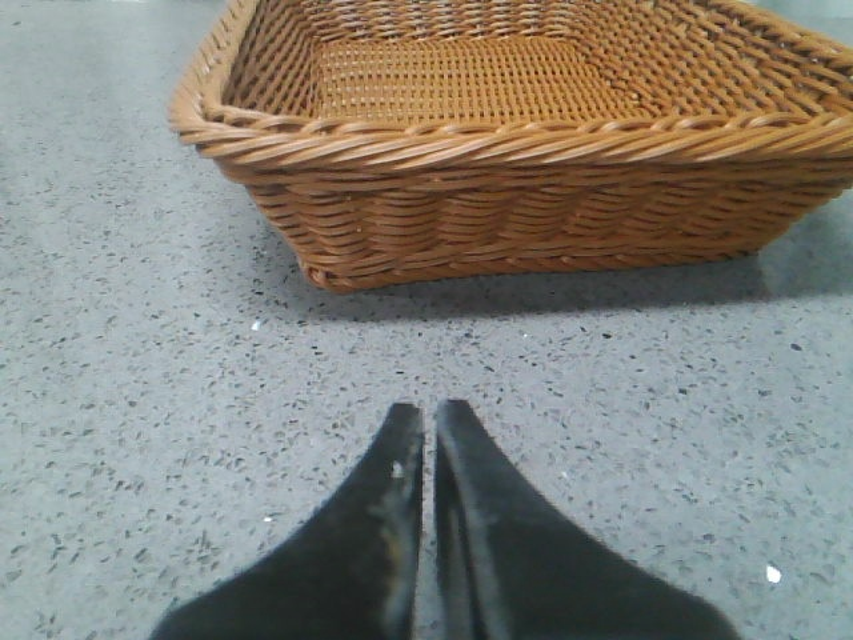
How much up or down, in end-effector terms, separates the jaws' aim from the brown wicker basket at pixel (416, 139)?
(A) 5.0 centimeters up (B) 5.0 centimeters down
=> A
Would the gripper still be short of the brown wicker basket after advancing 18 centimeters in the direction it points?
(A) No (B) Yes
=> A
